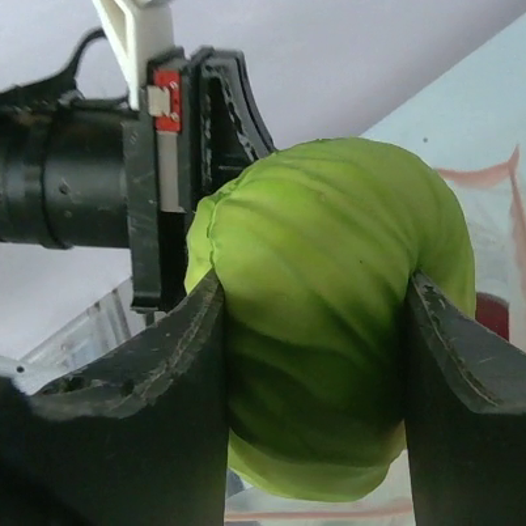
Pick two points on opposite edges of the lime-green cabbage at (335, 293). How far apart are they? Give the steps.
Real size ≈ 7.5 cm
Edge pixels: (299, 146), (381, 480)
Size in pixels = √((381 − 299)² + (480 − 146)²) = 344 px
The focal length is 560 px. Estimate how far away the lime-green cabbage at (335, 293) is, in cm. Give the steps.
Distance from the camera = focal length × real size ÷ size in pixels = 560 × 7.5 ÷ 344 = 12.2 cm
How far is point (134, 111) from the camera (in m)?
0.190
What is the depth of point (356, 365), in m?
0.113
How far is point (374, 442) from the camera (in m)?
0.116
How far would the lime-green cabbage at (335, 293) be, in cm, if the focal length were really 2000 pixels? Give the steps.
Distance from the camera = focal length × real size ÷ size in pixels = 2000 × 7.5 ÷ 344 = 43.6 cm
